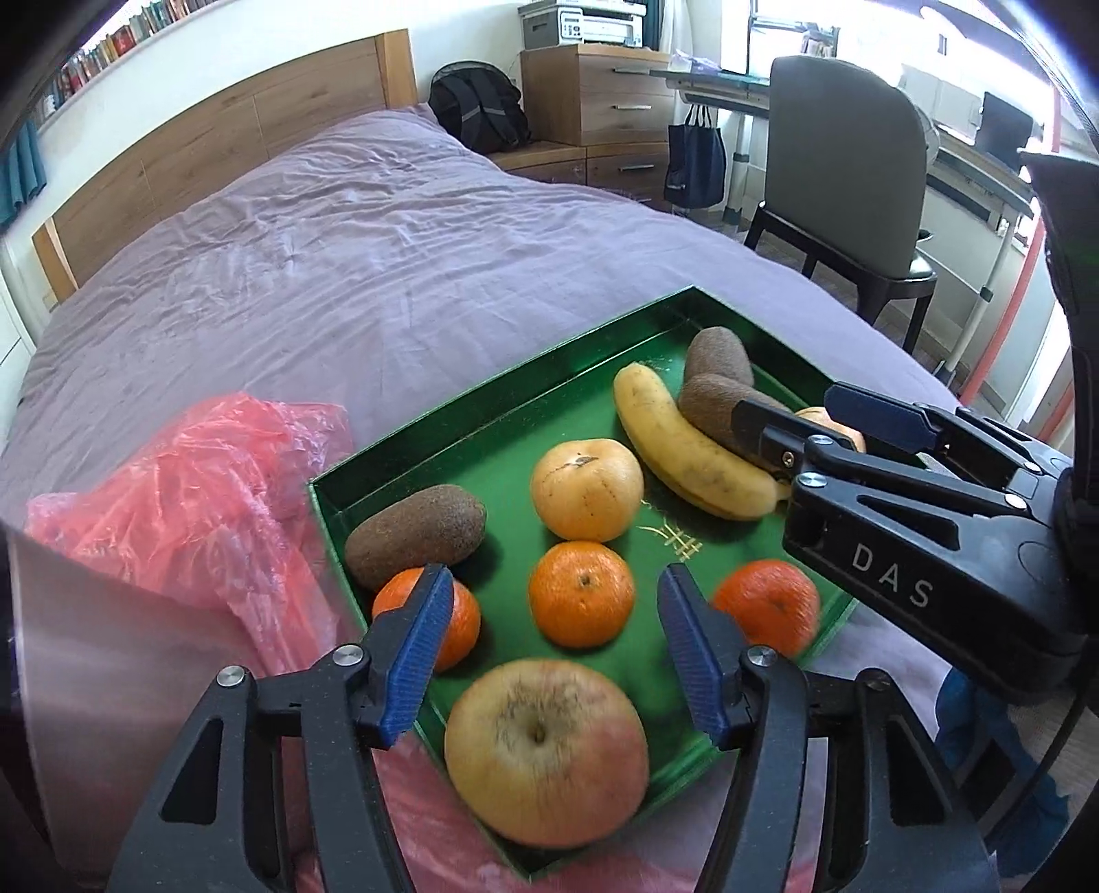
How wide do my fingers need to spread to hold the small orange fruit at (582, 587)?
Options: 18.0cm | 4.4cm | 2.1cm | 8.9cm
4.4cm
